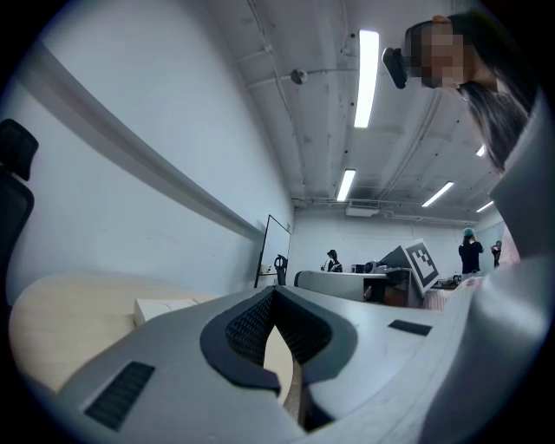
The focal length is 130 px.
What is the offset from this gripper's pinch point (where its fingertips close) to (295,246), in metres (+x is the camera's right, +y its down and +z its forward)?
(0.571, 0.792, 3.939)

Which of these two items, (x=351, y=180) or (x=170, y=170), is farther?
(x=351, y=180)

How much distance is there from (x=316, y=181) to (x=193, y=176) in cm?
309.3

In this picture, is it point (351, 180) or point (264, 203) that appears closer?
point (264, 203)

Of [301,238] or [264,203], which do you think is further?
[301,238]

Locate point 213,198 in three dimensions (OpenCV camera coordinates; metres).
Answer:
(-0.542, -0.188, 1.052)

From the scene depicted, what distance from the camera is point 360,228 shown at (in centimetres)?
381.6

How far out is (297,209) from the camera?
460.5 cm

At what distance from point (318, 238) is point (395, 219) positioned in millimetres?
2881

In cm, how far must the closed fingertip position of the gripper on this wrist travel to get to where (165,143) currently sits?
95.3

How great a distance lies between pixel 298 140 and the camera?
2.258m

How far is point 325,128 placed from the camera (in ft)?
6.584

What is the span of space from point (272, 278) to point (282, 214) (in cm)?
158.7

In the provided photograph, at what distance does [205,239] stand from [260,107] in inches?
79.30

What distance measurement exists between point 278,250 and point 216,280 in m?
1.165

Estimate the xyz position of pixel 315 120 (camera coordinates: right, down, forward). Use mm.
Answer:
(663, -1734, 1895)

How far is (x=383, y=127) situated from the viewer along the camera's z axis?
1712 millimetres

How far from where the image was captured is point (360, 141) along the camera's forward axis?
2149 millimetres

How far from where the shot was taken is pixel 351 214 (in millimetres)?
3906

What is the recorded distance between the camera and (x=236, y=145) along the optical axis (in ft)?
4.115

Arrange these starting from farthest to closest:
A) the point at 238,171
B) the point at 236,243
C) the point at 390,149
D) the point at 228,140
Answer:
1. the point at 390,149
2. the point at 236,243
3. the point at 238,171
4. the point at 228,140

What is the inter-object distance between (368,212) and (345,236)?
1.054 meters

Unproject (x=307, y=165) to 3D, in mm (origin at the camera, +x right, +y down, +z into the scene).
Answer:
(712, -1282, 2880)

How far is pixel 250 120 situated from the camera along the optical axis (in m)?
1.466

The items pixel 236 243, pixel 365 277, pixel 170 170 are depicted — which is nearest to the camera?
pixel 365 277

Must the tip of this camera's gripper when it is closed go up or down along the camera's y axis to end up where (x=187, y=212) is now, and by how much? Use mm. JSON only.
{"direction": "up", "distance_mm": 111}

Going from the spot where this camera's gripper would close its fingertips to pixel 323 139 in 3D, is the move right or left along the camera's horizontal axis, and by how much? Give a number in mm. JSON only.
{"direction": "right", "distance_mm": 895}
